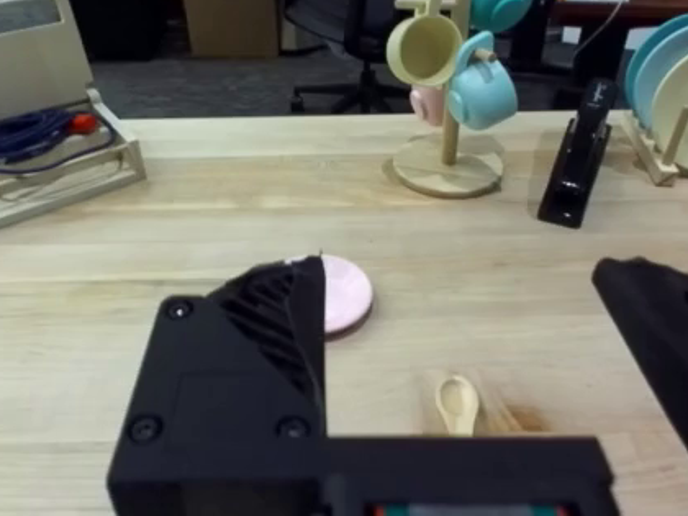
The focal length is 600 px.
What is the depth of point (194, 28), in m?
3.068
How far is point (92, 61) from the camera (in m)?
3.087
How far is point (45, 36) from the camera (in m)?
0.550
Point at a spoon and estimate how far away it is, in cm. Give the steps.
Pixel: (456, 392)
Endpoints: (438, 406), (479, 406)
Span in pixels = 479 - 438 = 41 px
Physical span ≈ 2.4 cm
Distance from the camera = focal length · physical span / span in pixels = 600 · 2.4 / 41 = 35.1 cm
